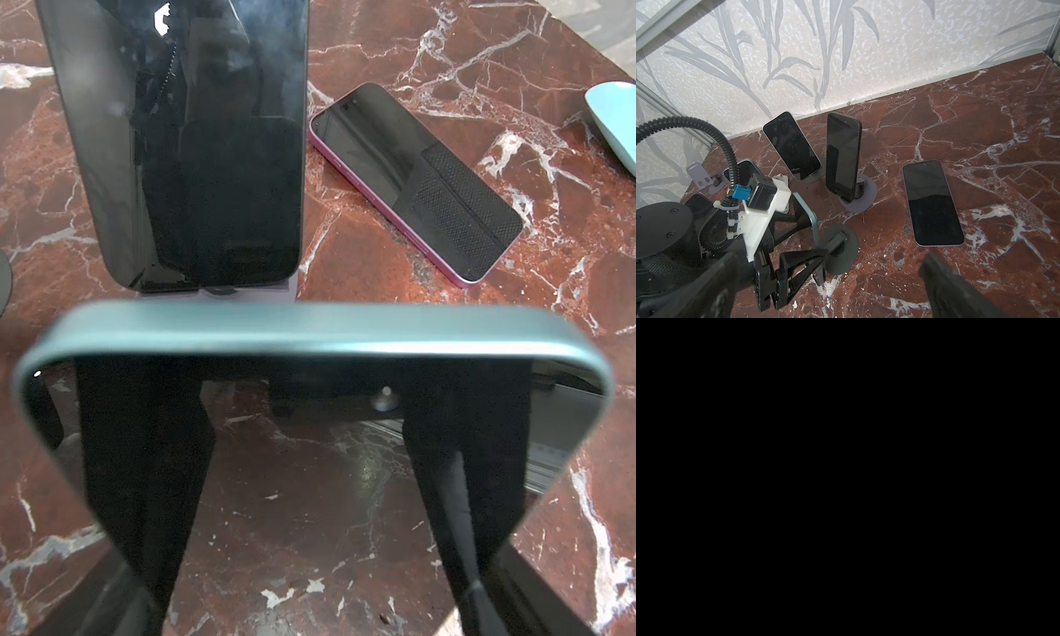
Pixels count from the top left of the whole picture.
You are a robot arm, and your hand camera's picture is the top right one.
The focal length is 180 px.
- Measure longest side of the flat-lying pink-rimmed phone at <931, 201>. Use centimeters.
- I'd put the flat-lying pink-rimmed phone at <931, 201> at 14.4 centimeters.
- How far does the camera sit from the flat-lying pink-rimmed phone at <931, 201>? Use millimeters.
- The camera is 322 millimeters from the flat-lying pink-rimmed phone at <931, 201>.
